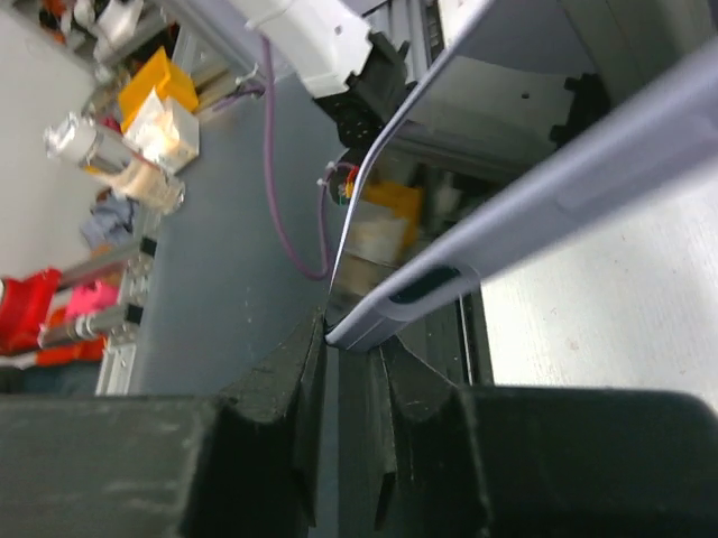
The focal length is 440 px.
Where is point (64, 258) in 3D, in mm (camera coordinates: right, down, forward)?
(-1487, -46, 2226)

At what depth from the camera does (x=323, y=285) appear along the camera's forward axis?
517 millimetres

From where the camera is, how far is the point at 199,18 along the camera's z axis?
62.5cm

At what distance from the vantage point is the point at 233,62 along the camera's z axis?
0.70m

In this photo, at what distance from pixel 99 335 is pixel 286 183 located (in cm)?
43.0

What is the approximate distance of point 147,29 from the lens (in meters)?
1.14

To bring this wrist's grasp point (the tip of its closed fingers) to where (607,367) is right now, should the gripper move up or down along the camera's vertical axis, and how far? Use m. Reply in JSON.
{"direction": "down", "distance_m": 0.057}

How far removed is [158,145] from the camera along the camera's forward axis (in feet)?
2.46

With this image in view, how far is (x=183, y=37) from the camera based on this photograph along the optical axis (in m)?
1.00

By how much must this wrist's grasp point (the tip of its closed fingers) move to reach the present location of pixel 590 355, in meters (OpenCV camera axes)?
(0.185, 0.050, 0.191)

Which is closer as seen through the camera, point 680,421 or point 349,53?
point 680,421

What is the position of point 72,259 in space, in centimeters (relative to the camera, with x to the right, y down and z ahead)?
(-146.7, -4.1, 225.7)

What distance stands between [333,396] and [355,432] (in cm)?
4.5

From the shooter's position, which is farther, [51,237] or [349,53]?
[51,237]

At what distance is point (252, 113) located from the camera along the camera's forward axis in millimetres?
740

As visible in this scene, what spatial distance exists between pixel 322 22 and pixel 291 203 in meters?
0.28

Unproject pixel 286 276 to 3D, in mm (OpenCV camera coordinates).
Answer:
(-88, 11, 555)

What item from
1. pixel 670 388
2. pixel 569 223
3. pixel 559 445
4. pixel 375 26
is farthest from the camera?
pixel 375 26

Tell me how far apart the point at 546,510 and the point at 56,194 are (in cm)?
275.3

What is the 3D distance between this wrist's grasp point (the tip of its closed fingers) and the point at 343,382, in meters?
0.32

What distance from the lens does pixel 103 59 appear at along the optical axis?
122.6cm

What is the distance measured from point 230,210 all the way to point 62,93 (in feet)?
7.92

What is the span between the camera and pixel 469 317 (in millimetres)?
406

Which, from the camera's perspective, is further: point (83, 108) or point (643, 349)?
point (83, 108)

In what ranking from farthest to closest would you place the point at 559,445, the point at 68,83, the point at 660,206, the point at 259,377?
the point at 68,83, the point at 660,206, the point at 259,377, the point at 559,445

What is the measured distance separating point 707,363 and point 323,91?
14.56 inches

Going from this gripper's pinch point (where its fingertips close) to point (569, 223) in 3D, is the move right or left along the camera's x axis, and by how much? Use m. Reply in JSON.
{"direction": "right", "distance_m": 0.029}
